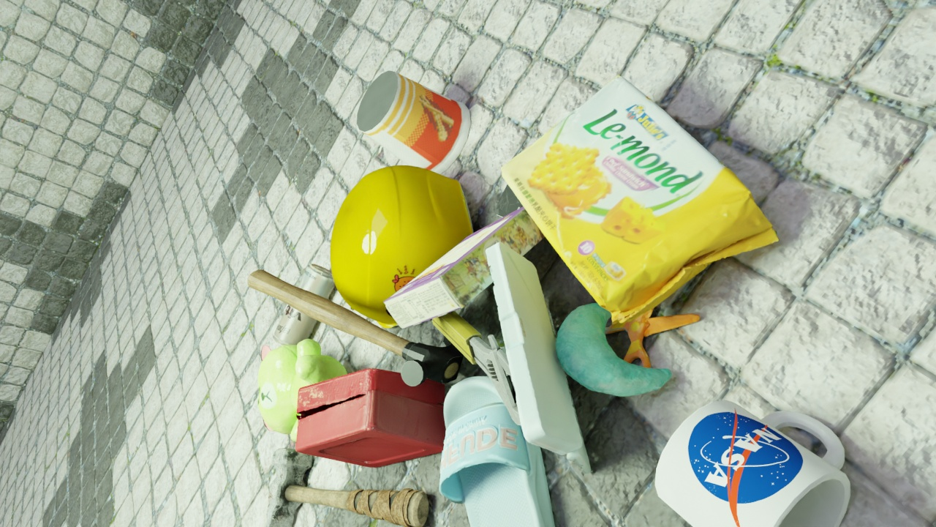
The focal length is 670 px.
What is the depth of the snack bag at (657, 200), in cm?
63.2
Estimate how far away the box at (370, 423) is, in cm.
79.2
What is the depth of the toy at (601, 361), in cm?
60.2
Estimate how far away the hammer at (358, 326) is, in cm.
81.7
